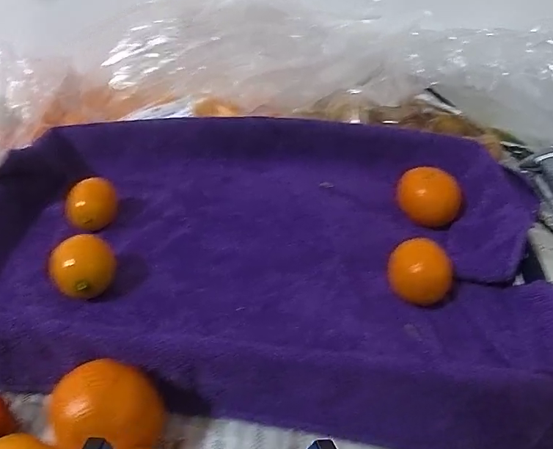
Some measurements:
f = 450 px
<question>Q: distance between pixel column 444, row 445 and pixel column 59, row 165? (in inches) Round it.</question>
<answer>12</answer>
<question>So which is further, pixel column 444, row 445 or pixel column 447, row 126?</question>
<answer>pixel column 447, row 126</answer>
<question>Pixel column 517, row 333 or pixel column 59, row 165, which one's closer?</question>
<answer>pixel column 517, row 333</answer>
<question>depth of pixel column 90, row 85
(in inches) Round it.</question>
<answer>14</answer>
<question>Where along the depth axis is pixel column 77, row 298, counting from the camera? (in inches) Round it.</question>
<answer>8</answer>
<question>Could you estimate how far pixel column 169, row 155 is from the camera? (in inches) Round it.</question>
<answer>13</answer>
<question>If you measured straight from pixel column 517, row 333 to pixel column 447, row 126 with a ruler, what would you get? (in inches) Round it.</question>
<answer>8</answer>
